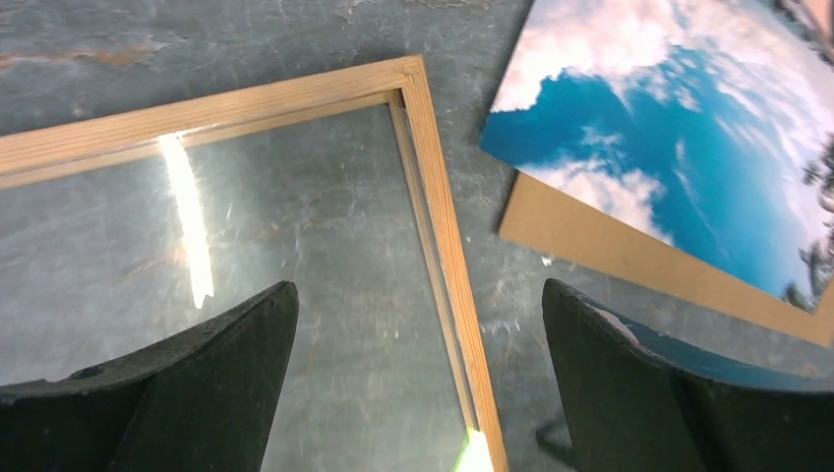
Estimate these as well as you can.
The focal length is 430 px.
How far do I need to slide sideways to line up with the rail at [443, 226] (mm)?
14 millimeters to the right
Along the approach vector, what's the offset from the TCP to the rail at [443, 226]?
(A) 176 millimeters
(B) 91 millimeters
(B)
